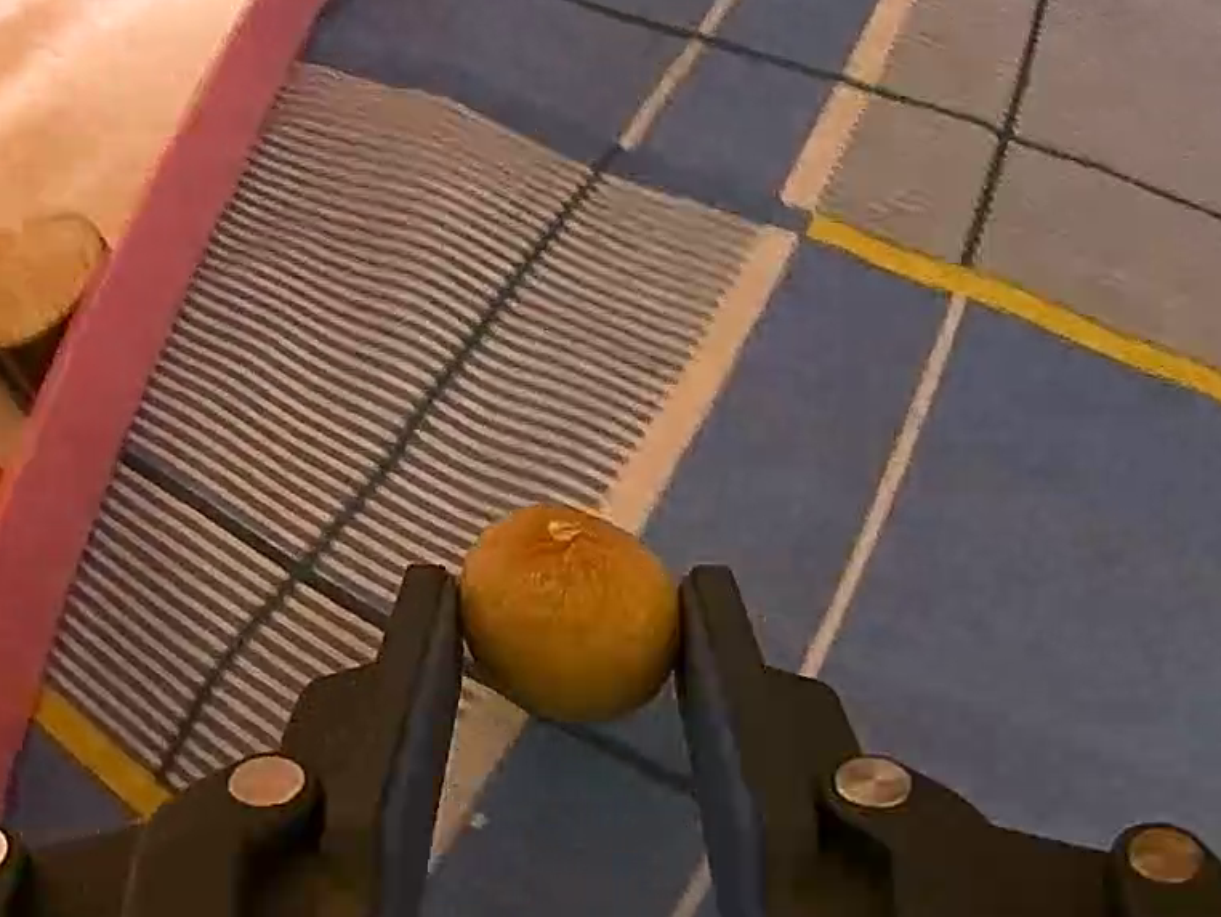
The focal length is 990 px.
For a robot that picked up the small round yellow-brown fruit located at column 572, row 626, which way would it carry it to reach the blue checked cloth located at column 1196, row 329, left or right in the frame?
right
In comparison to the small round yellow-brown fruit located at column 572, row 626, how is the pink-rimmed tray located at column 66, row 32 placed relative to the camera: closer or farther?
farther
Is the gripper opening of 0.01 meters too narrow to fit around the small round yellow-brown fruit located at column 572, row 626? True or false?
true
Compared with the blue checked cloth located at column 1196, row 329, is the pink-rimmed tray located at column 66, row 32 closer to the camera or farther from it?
farther
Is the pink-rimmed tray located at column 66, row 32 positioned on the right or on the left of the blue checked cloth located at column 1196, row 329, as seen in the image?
left
